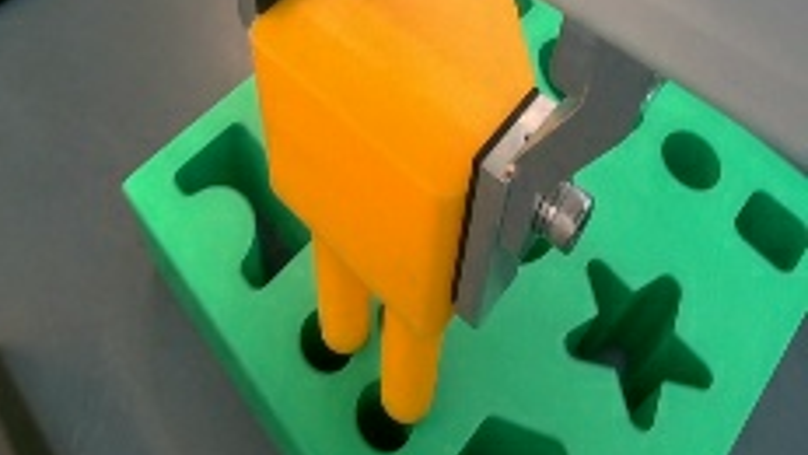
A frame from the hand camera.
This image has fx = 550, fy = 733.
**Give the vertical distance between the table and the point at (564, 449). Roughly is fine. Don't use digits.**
two inches

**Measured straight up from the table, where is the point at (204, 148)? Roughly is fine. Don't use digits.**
two inches

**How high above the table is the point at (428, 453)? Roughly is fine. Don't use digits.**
two inches

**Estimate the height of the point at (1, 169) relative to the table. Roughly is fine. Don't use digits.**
zero inches

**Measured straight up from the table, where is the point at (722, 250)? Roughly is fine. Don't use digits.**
two inches

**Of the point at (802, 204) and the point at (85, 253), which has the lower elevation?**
the point at (85, 253)

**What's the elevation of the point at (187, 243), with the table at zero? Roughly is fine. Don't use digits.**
two inches

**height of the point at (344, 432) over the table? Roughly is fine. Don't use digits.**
two inches

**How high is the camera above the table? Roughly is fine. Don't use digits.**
nine inches

